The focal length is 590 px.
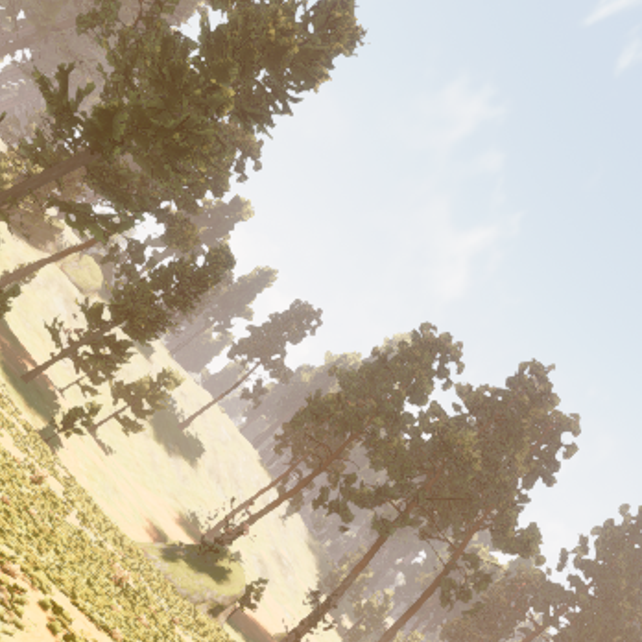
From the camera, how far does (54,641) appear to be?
1119 centimetres

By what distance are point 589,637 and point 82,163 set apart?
6464cm

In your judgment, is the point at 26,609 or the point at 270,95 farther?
the point at 270,95

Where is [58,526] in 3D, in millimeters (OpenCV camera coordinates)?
(-9158, 7542, 22129)

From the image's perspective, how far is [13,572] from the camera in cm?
1247

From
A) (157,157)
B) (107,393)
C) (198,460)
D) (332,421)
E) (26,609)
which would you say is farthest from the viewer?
(198,460)

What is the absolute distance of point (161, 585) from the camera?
103 feet

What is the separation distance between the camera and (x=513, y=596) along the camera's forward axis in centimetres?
6417

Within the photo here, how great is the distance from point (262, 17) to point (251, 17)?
1.09 m

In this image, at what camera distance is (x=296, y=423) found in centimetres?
5213

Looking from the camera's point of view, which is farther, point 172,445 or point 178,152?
point 172,445

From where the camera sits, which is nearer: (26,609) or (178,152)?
(26,609)

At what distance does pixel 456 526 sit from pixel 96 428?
35150 millimetres

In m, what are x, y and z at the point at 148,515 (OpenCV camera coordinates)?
(-13.42, 15.98, 48.60)

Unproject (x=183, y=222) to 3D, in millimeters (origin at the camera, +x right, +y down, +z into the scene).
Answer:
(-10428, -7397, 51682)

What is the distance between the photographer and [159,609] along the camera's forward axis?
82.7 feet

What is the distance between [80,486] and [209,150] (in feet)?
72.4

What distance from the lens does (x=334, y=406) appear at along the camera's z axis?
48.8 meters

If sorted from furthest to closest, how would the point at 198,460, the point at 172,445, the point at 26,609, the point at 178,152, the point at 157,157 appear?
the point at 198,460 → the point at 172,445 → the point at 157,157 → the point at 178,152 → the point at 26,609

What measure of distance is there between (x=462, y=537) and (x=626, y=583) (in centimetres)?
2039

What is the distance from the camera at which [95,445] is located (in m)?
49.0

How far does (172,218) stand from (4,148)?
47.7m

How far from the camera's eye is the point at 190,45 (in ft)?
147
